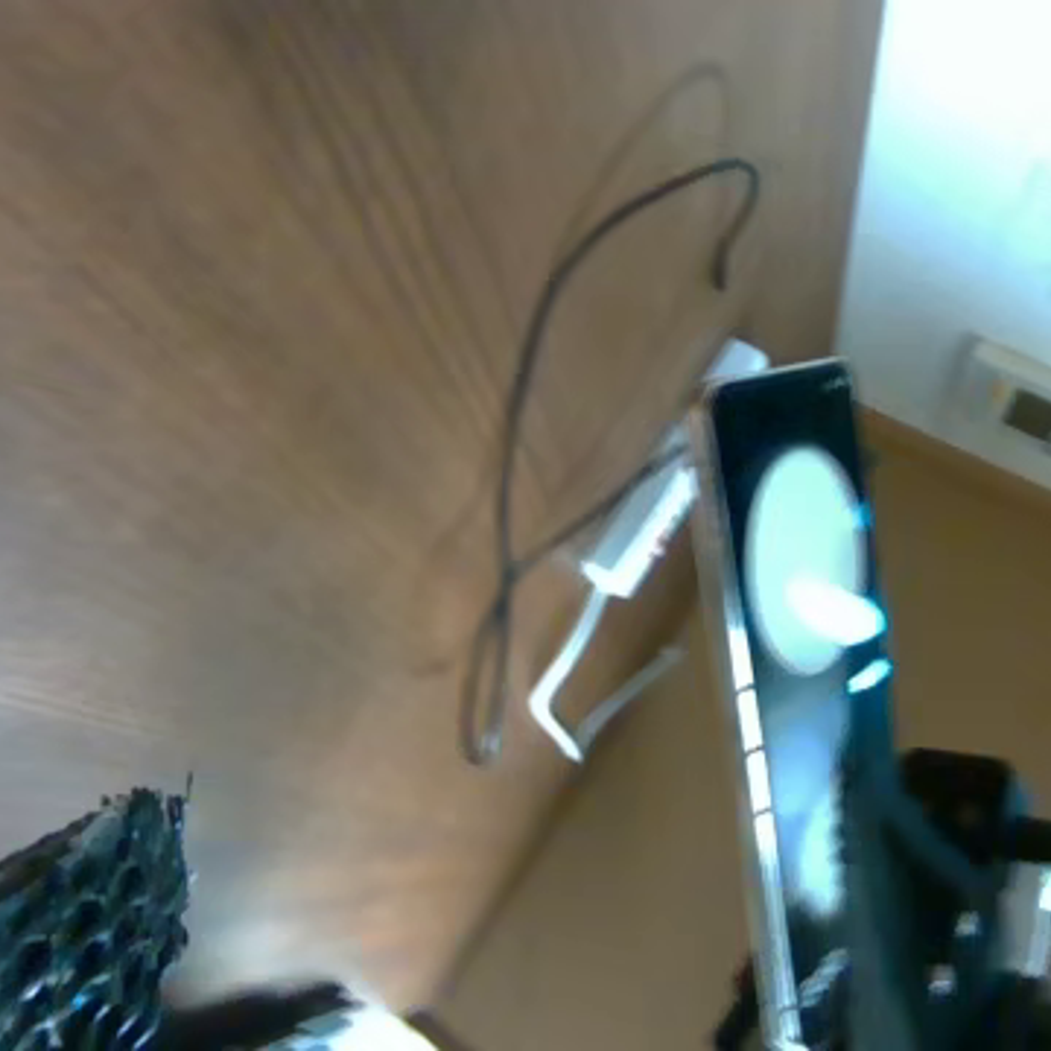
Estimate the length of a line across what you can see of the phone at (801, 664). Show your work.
True size ≈ 15.6 cm
Edges: (761, 375), (844, 971)
Apparent size = √((844 − 761)² + (971 − 375)²) = 602 px
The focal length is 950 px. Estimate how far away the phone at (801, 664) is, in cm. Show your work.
Distance from the camera = focal length × true size / apparent size = 950 × 15.6 / 602 = 24.6 cm
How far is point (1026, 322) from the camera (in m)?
0.838
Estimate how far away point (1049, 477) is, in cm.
104.2
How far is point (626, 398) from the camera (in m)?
0.563
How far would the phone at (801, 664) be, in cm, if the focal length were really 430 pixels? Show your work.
Distance from the camera = focal length × true size / apparent size = 430 × 15.6 / 602 = 11.1 cm
